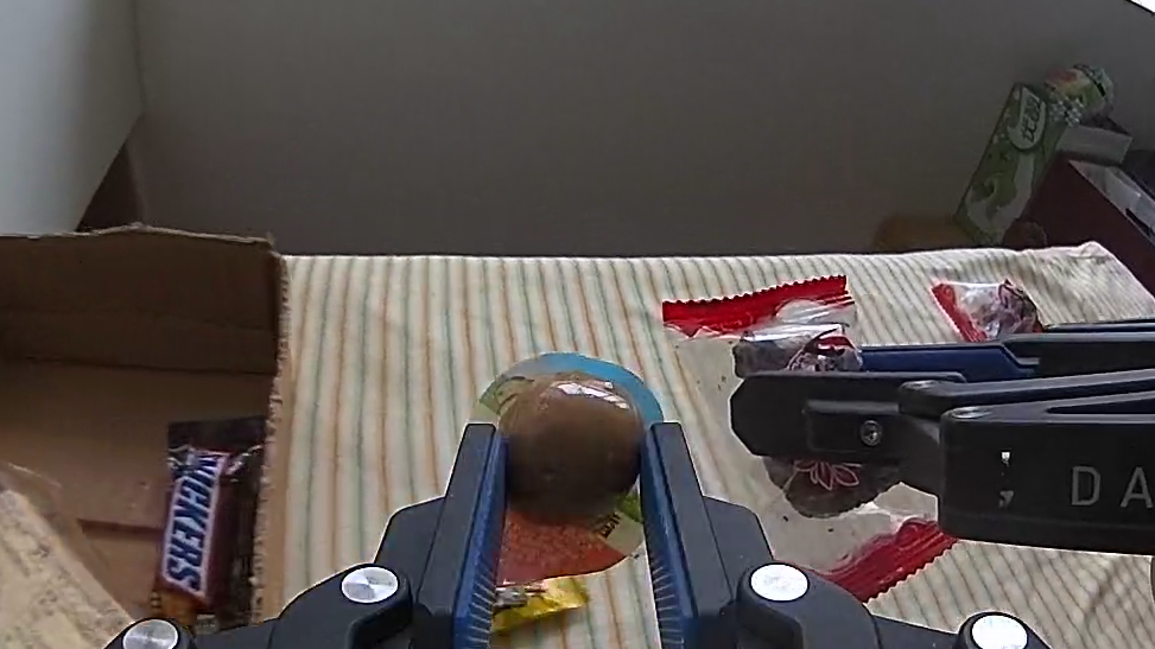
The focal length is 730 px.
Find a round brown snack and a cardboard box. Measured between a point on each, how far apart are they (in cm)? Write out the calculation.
Round brown snack: pixel (570, 430), depth ≈ 11.4 cm
Cardboard box: pixel (49, 355), depth ≈ 25.0 cm
Gap across the image ≈ 22.2 cm
Depth gap = 25.0 - 11.4 = 13.6 cm
Total distance = √(gap across the image² + depth gap²) = √(22.2² + 13.6²) = 26.0 cm
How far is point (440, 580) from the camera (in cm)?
7.6
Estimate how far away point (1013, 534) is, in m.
0.080
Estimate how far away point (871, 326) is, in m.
0.369
